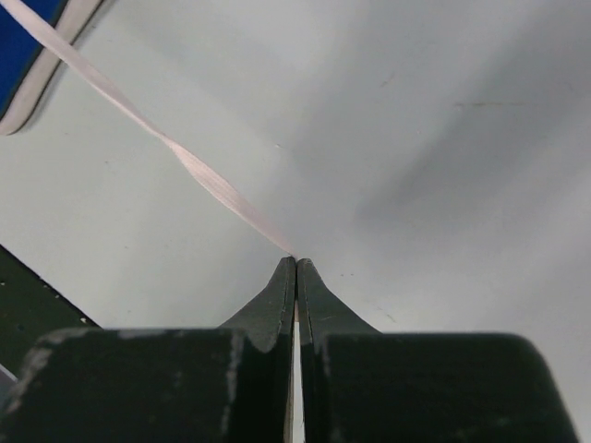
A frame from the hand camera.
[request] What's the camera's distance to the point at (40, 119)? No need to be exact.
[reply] about 27 cm
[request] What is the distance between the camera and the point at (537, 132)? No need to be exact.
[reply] about 18 cm
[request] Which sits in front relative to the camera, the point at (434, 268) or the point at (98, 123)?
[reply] the point at (434, 268)
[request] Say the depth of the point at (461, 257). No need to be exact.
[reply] about 21 cm
